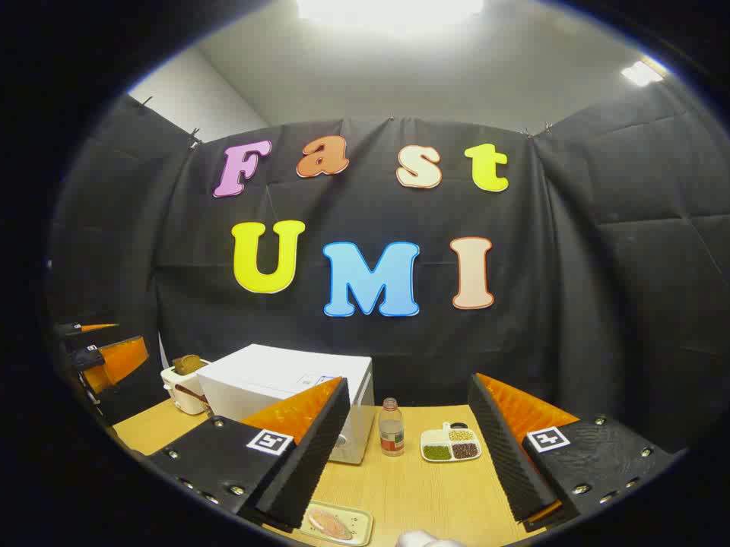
The spot at pixel 319,365 vs the spot at pixel 452,136: is the first one nearer the camera?
A. No
B. Yes
B. Yes

The spot at pixel 272,349 vs the spot at pixel 363,217: is the first one nearer the camera?
A. No
B. Yes
B. Yes

The spot at pixel 230,234 vs the spot at pixel 517,327: is the first one nearer the camera?
A. No
B. Yes
A. No

